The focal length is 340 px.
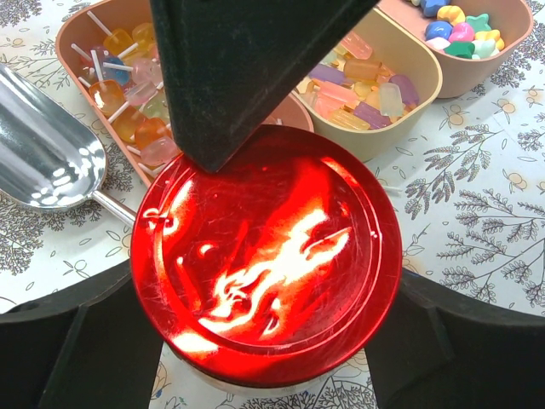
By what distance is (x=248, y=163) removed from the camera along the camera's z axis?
0.089 meters

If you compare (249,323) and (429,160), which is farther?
(429,160)

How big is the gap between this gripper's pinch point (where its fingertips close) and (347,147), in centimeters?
9.6

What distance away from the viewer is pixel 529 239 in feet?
0.715

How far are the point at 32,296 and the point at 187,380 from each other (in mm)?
103

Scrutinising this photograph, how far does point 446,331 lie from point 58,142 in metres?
0.222

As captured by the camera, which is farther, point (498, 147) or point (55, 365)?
point (498, 147)

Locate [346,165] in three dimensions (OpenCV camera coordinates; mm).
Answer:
(21, -11, 89)

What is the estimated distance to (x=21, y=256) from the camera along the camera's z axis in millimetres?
201

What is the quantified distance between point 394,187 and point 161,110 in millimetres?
168

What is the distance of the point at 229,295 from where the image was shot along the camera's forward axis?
7.8cm

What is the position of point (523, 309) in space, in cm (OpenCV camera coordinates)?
(15.5, 6.1, 19.9)

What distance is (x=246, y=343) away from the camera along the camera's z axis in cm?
7.3

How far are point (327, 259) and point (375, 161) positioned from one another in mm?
174

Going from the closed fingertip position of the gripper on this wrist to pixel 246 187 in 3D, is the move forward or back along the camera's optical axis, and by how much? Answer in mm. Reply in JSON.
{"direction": "back", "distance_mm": 62}

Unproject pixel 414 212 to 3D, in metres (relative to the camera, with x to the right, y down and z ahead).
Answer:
(0.099, 0.003, 0.223)

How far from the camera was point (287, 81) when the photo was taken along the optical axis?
6.6 centimetres

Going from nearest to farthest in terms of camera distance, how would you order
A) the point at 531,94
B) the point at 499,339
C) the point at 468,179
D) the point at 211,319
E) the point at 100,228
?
the point at 499,339 → the point at 211,319 → the point at 100,228 → the point at 468,179 → the point at 531,94

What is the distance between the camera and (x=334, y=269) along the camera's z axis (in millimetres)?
80

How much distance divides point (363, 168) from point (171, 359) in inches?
5.99

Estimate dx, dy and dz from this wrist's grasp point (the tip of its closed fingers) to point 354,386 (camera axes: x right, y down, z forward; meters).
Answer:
(0.049, 0.079, 0.030)

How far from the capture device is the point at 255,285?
0.259 ft

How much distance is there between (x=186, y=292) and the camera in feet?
0.254

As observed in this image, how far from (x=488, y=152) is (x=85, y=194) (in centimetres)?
27.6

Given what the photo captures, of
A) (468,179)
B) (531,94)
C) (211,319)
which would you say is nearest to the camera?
(211,319)

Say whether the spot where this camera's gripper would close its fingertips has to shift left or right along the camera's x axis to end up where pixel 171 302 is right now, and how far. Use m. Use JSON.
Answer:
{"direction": "left", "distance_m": 0.020}
